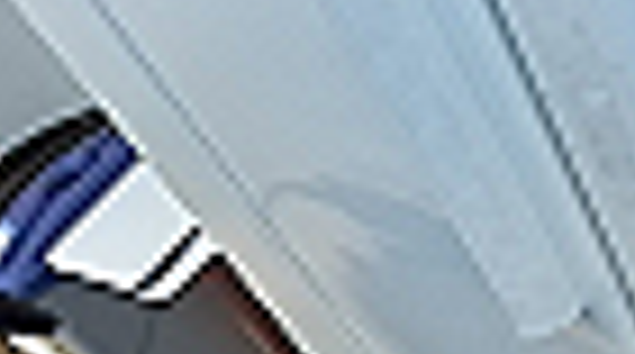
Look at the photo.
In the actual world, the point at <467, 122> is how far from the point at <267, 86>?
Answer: 14 cm
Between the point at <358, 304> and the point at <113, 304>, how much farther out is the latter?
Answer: 90 cm
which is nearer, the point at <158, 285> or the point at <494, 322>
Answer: the point at <494, 322>
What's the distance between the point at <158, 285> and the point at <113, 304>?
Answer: 33 cm
